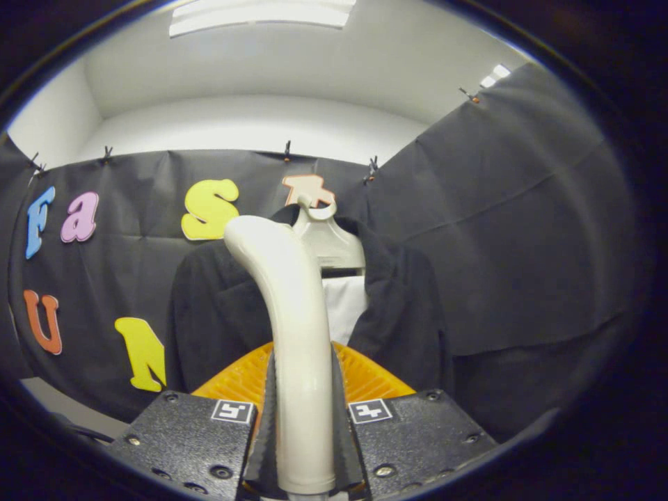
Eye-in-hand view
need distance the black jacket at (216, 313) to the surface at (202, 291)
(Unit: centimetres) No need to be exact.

4

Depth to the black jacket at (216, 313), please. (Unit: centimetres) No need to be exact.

22

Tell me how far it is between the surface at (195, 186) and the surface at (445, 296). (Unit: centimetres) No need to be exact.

79

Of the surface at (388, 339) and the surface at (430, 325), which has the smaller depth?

surface at (388, 339)

